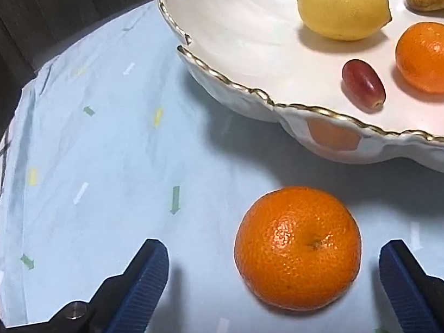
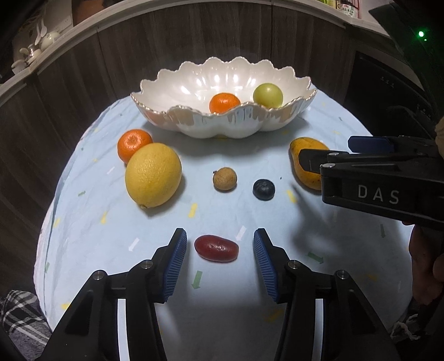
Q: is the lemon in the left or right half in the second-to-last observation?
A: right
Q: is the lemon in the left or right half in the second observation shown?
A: left
